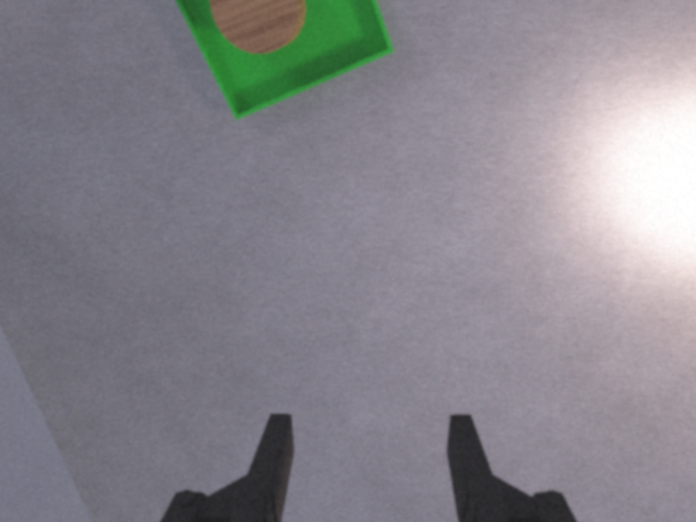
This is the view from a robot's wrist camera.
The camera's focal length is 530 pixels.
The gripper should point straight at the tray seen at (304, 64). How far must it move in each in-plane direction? 5.1 centimeters left, 8.4 centimeters up
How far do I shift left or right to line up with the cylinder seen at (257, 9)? 7.4 centimeters left
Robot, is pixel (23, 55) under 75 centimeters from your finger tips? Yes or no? yes
